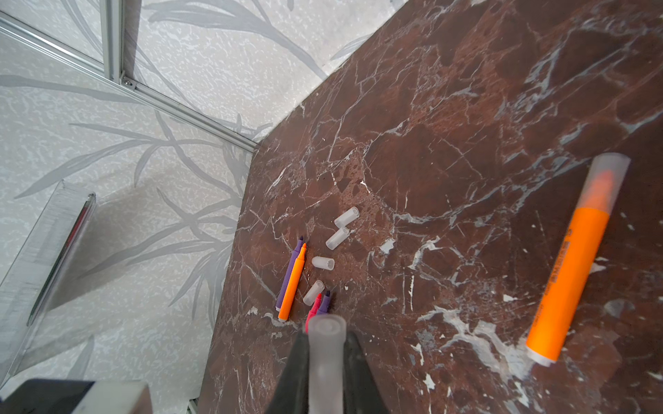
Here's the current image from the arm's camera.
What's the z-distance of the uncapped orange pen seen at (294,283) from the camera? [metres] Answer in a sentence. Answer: Seen from the camera, the uncapped orange pen seen at (294,283) lies at a depth of 0.384 metres.
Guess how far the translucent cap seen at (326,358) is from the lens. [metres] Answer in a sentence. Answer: Looking through the camera, the translucent cap seen at (326,358) is about 0.088 metres away.
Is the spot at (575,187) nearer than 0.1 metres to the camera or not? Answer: no
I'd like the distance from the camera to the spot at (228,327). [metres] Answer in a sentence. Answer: From the viewpoint of this photo, the spot at (228,327) is 0.559 metres away.
